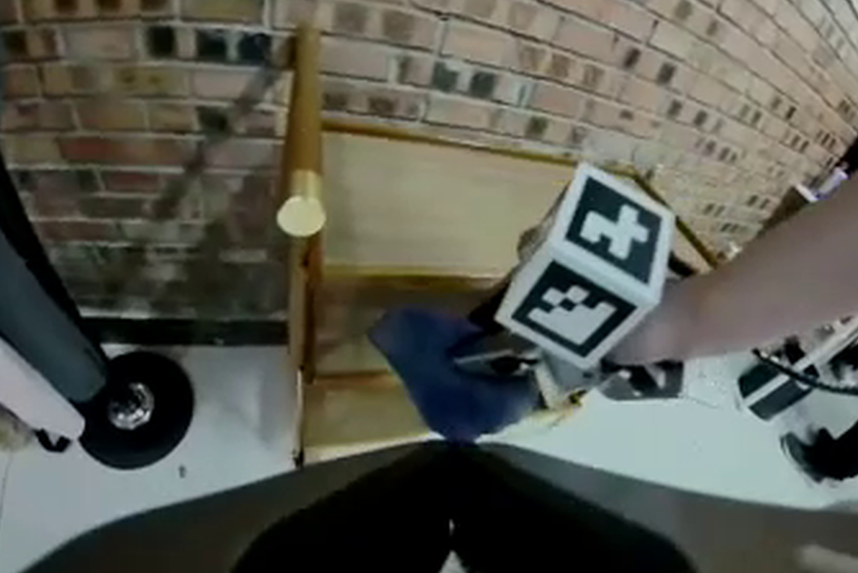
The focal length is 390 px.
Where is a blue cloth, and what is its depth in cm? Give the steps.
Position in the image: (461, 407)
Endpoints: (387, 310), (502, 425)
Span in pixels = √((502 − 387)² + (425 − 310)²) = 163 px
Real span ≈ 13.4 cm
Depth = focal length × real span ÷ span in pixels = 390 × 13.4 ÷ 163 = 32.1 cm
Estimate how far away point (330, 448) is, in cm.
69.2
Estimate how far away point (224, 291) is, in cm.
79.5
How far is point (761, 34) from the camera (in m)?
0.610
